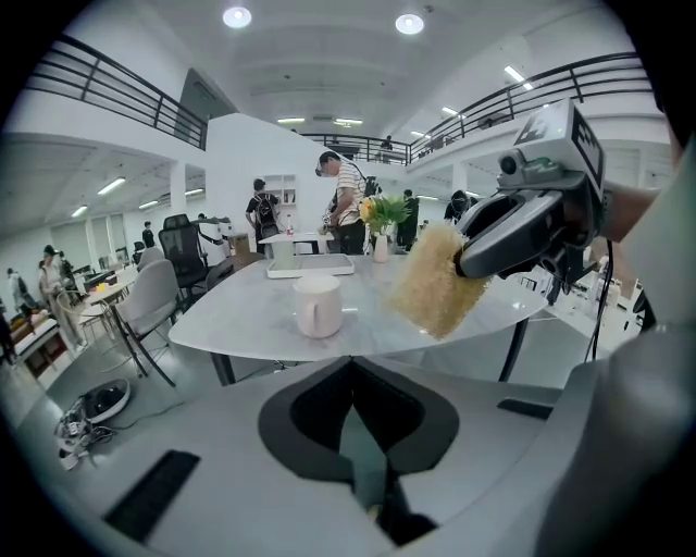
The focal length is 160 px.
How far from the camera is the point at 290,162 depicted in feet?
9.310

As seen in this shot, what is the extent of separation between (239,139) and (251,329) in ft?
13.944

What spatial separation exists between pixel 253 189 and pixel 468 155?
439.8 centimetres

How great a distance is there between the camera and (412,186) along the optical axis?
4600 mm

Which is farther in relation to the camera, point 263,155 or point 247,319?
point 263,155

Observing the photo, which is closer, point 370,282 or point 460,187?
point 370,282

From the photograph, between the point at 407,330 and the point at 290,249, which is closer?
the point at 407,330

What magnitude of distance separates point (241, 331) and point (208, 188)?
4194 mm

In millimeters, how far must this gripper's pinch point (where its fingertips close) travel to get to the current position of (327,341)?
177

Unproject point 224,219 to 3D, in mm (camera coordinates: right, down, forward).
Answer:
(-2557, -1173, 2782)

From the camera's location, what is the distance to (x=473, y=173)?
310.3 cm

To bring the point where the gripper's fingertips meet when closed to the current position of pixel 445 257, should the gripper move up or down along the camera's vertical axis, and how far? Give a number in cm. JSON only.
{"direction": "up", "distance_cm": 6.8}

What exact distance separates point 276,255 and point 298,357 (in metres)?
0.420

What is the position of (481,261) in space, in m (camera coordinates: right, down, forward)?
(0.093, -0.011, 0.098)

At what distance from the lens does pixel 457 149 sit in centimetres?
258.4

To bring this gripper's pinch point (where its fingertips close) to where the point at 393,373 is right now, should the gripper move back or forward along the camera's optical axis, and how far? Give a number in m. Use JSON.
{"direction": "back", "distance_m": 0.031}

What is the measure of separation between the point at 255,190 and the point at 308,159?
1.263m

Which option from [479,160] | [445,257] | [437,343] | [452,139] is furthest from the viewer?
[452,139]

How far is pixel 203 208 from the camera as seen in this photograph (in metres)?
2.718

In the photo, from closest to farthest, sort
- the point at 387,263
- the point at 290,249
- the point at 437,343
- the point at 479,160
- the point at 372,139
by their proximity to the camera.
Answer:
1. the point at 437,343
2. the point at 290,249
3. the point at 387,263
4. the point at 479,160
5. the point at 372,139

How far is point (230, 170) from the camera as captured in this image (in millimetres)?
2618

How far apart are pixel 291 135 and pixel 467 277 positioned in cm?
409.6

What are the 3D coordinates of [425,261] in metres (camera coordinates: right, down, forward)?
(0.057, -0.011, 0.117)

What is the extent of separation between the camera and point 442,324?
0.123m

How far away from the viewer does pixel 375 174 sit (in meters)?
4.487

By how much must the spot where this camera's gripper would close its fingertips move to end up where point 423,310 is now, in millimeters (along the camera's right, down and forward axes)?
(51, -26, 14)

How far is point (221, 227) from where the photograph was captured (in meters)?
2.554
